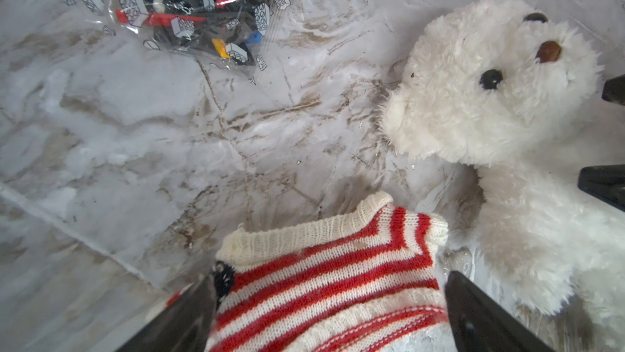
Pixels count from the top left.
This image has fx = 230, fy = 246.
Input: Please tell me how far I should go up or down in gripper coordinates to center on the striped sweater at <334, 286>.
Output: down: 52 millimetres
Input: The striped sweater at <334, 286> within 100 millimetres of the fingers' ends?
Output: yes
